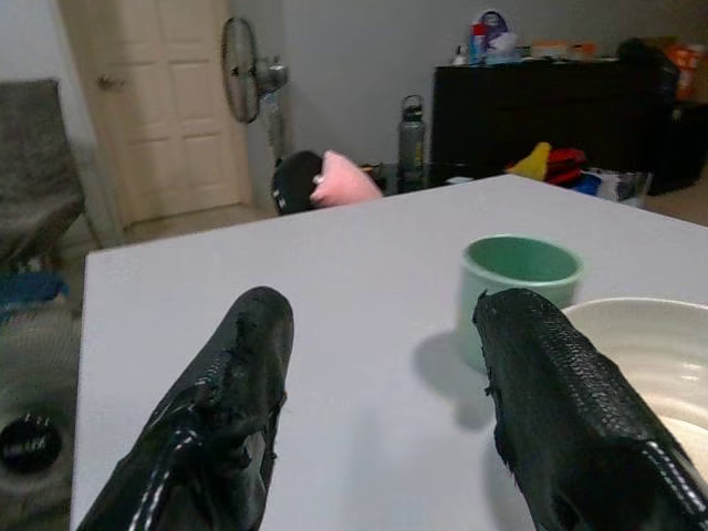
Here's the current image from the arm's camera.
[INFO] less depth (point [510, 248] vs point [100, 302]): point [510, 248]
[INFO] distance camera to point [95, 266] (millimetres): 526
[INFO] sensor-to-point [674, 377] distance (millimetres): 274
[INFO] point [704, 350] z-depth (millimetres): 273
